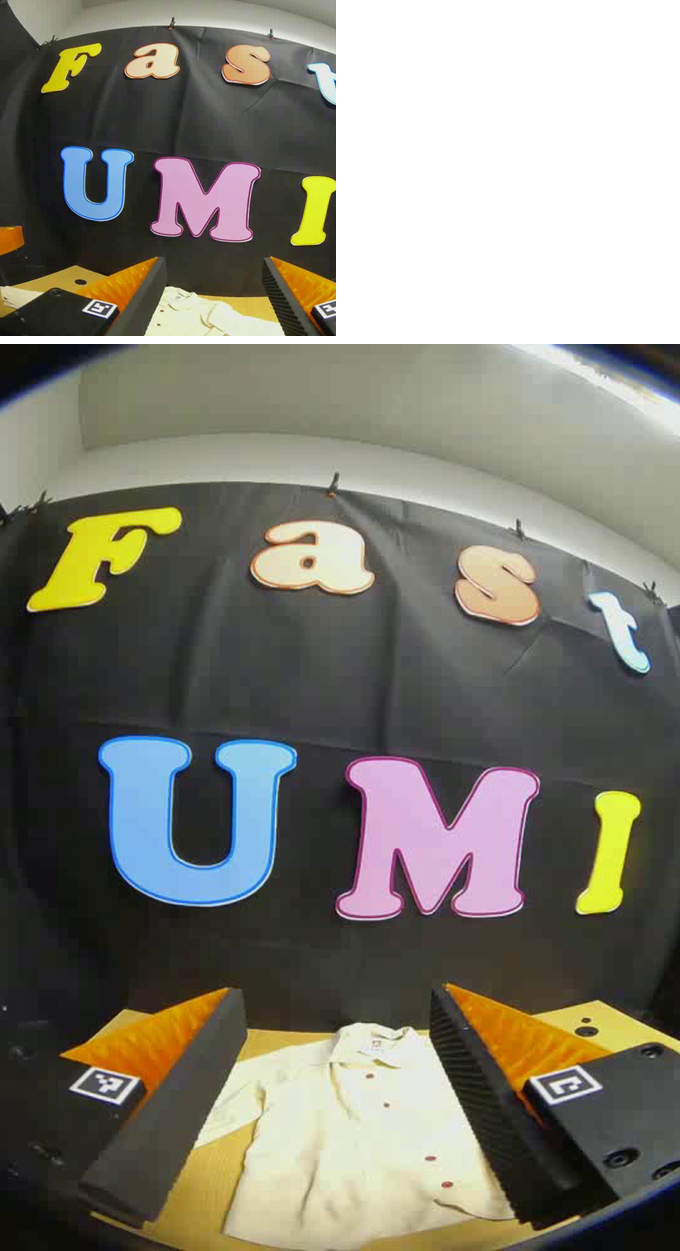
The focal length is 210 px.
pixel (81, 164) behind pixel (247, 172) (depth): 11.0 centimetres
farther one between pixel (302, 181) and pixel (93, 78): pixel (93, 78)
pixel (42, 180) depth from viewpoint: 71.6 centimetres
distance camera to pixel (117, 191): 70.4 centimetres
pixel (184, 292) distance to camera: 65.8 centimetres
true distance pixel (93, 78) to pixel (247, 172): 76.6 centimetres
